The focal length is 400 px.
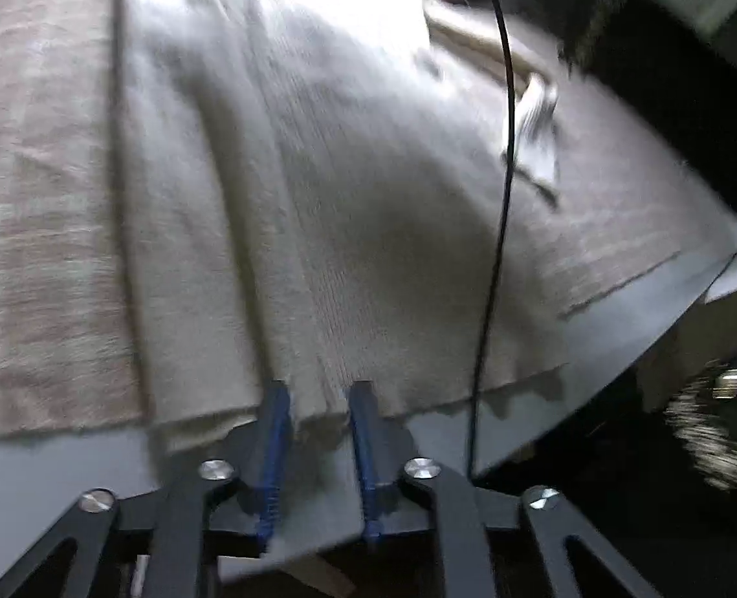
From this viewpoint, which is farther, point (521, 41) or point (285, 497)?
point (521, 41)

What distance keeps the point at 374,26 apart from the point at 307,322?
0.31 meters

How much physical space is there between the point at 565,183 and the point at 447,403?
28.4 cm

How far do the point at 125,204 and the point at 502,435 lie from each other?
0.788 ft

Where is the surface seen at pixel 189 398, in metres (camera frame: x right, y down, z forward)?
(-0.073, 0.042, 0.150)

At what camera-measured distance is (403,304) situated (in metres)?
0.21

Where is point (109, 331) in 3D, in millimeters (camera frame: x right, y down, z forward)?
(-111, 15, 146)

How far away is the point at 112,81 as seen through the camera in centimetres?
18.2

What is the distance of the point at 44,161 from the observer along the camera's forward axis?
152 mm

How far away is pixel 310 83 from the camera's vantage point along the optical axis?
244mm

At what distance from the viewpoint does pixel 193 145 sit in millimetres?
187

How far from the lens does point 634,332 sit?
1.073 feet

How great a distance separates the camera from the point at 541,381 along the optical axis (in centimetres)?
24.5

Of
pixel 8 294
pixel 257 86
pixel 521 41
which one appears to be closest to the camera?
pixel 8 294

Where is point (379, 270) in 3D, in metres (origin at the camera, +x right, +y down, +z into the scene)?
(0.006, -0.015, 0.214)

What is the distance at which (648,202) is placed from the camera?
485 mm

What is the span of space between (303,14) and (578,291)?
33.4 centimetres

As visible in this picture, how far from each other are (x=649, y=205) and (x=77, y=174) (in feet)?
2.20

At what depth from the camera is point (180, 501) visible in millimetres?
66

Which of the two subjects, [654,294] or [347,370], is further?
[654,294]

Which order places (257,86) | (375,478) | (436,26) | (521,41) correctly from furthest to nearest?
(521,41)
(436,26)
(257,86)
(375,478)

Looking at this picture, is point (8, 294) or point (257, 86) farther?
point (257, 86)

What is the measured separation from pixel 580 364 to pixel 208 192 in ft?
0.91
